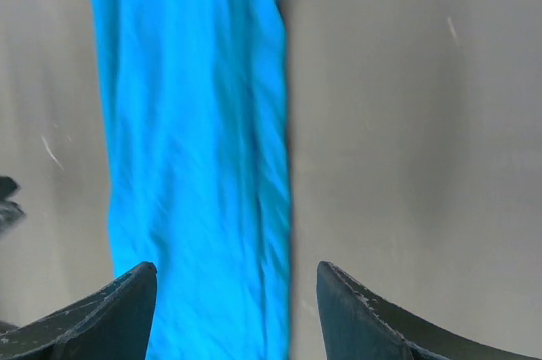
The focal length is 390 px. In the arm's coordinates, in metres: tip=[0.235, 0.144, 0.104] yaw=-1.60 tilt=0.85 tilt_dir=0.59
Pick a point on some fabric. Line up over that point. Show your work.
Fabric: at (190, 43)
Where the gripper would land: (327, 223)
Error right in the picture ≈ -0.082 m
Error up in the picture ≈ 0.102 m
Picture right, in the arm's axes = (cos(yaw), sin(yaw)) = (cos(-1.60), sin(-1.60)) = (-0.029, -1.000)
Picture up, in the arm's axes = (-sin(yaw), cos(yaw)) = (1.000, -0.029)
Move = error right * picture right + error up * picture up = -0.082 * (-0.029, -1.000) + 0.102 * (1.000, -0.029) = (0.104, 0.079) m
Goal = tip + move = (0.235, 0.144) + (0.104, 0.079) = (0.339, 0.223) m
Distance to move = sqrt(0.104^2 + 0.079^2) = 0.131 m
Lined up before the move (within 0.02 m)? 0.131 >= 0.02, so no
